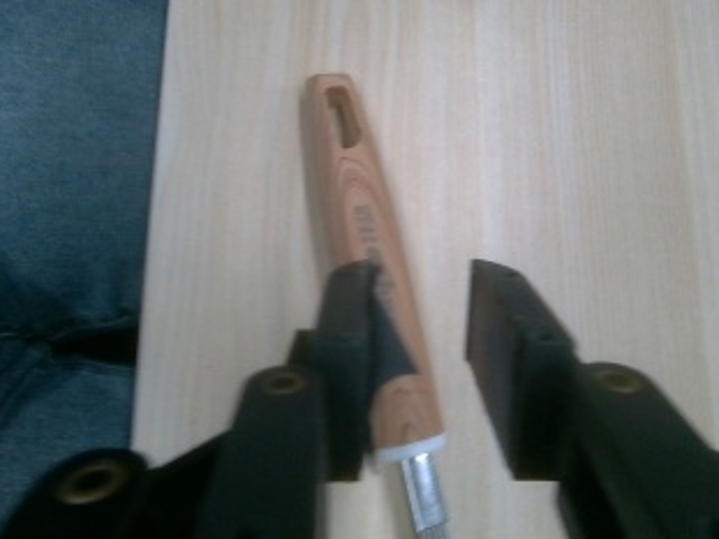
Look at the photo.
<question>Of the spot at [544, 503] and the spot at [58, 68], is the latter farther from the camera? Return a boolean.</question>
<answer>True</answer>
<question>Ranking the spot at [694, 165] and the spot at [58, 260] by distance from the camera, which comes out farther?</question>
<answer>The spot at [58, 260] is the more distant one.</answer>
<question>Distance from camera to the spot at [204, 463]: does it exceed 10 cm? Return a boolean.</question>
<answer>False</answer>
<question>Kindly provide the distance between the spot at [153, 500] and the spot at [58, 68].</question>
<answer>They're about 24.5 cm apart.</answer>
